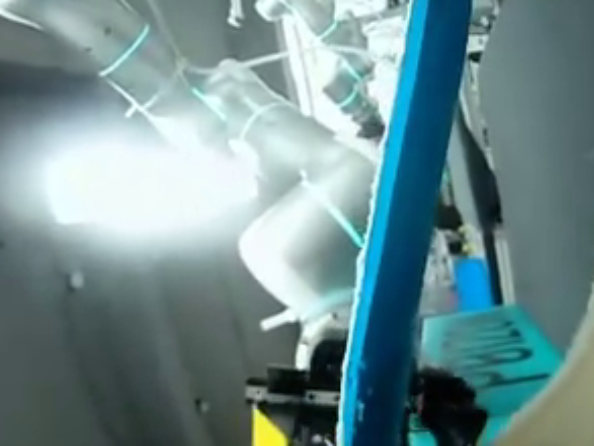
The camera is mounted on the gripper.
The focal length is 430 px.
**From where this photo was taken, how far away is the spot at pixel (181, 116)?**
65 cm.

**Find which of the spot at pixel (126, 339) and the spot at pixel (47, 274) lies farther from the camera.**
The spot at pixel (126, 339).

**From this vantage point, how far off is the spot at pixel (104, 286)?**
284 cm.

